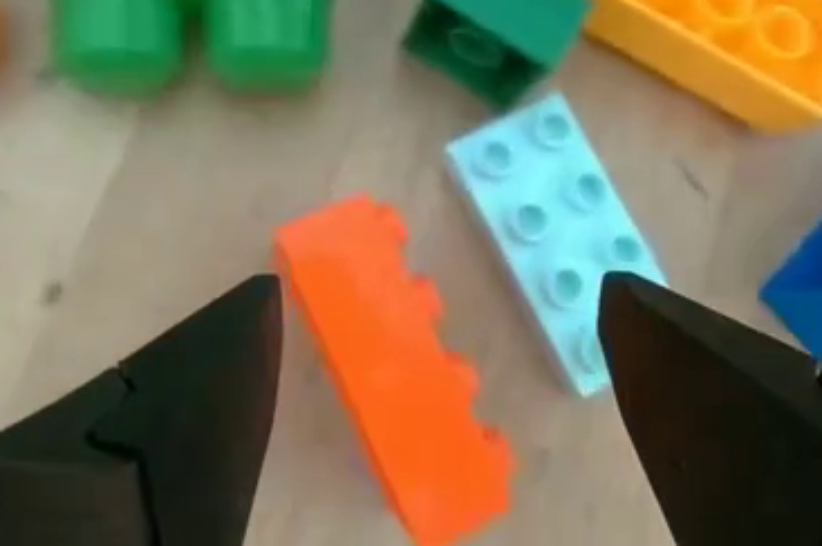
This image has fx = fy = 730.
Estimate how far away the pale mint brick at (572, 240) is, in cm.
17.4
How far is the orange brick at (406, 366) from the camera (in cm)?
13.5
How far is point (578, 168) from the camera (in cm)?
16.8
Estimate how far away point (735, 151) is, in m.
0.187
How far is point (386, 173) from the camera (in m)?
0.175
